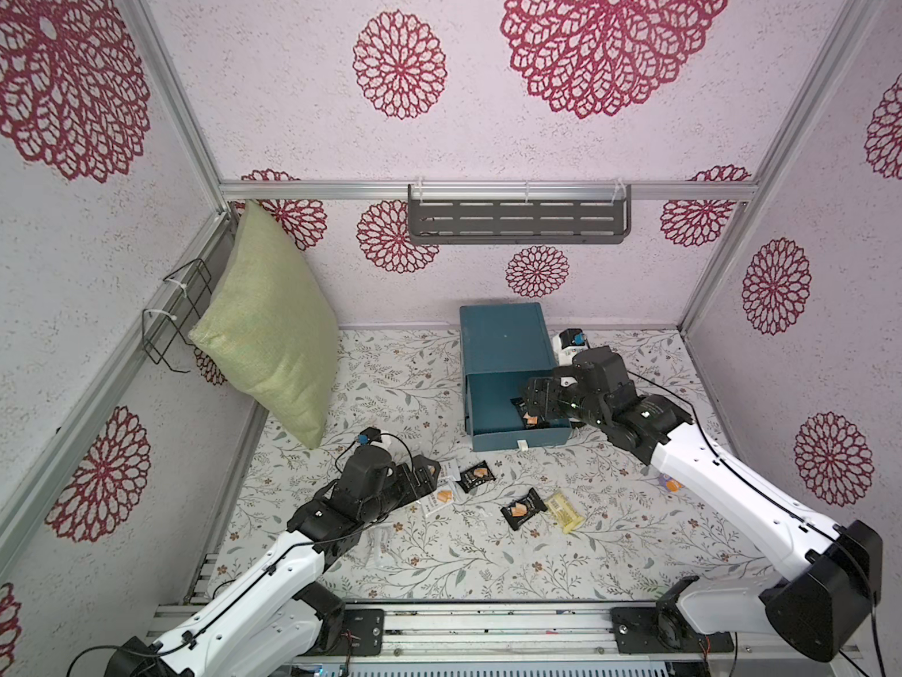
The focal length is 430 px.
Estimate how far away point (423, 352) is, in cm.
118.9
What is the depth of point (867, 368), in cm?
72.2
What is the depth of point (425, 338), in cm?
122.9
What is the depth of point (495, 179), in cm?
95.1
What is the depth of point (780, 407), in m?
0.926
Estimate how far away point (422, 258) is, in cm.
111.4
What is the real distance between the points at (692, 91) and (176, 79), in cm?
97.1
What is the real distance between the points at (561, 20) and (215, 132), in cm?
69.5
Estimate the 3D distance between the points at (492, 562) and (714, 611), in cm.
38.4
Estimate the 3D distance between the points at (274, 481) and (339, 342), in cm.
42.4
